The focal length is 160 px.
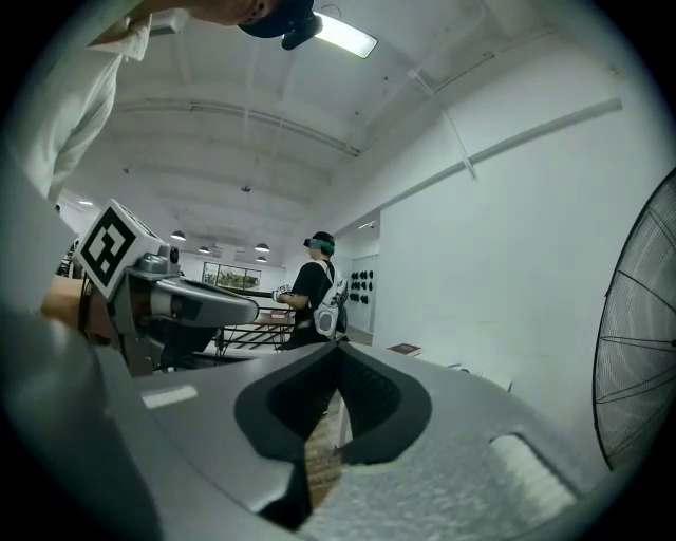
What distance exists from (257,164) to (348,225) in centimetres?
234.4

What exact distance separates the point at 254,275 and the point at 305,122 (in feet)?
15.936

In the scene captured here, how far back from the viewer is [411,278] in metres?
1.228

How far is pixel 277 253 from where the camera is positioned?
552.5cm

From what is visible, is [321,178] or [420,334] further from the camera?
[321,178]

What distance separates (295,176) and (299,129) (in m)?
1.429

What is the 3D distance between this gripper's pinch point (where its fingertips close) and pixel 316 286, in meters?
1.058

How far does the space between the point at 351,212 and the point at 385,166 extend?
776mm

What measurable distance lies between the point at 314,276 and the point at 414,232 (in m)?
0.900

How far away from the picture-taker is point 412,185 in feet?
4.107

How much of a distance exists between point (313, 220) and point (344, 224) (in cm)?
179.1

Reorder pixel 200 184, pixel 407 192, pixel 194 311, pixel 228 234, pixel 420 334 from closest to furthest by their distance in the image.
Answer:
pixel 194 311 → pixel 420 334 → pixel 407 192 → pixel 200 184 → pixel 228 234

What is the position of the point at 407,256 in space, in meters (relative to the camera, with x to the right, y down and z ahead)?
(0.584, -0.085, 1.301)

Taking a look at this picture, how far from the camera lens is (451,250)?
945mm

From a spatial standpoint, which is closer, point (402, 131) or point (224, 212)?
point (402, 131)

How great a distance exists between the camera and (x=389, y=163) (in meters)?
1.571

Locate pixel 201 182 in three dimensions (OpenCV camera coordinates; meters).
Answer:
(-3.428, -2.089, 2.948)

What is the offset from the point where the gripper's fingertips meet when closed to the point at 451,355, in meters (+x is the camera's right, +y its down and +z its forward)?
(0.718, 0.513, 0.699)

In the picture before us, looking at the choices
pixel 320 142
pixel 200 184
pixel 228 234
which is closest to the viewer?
pixel 320 142

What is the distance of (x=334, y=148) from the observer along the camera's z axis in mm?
2100

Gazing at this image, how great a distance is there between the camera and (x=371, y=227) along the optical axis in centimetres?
412.4

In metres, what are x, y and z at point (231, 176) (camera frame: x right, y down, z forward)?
(-2.442, -2.034, 2.949)

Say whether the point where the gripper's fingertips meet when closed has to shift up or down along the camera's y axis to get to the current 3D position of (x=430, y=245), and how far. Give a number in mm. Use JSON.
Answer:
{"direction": "up", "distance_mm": 208}

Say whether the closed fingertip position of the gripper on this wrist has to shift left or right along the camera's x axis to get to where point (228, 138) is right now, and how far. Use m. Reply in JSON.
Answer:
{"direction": "left", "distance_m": 1.897}

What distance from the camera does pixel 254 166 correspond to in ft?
8.936

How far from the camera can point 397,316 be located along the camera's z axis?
128.7 centimetres

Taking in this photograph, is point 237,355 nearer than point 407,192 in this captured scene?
No
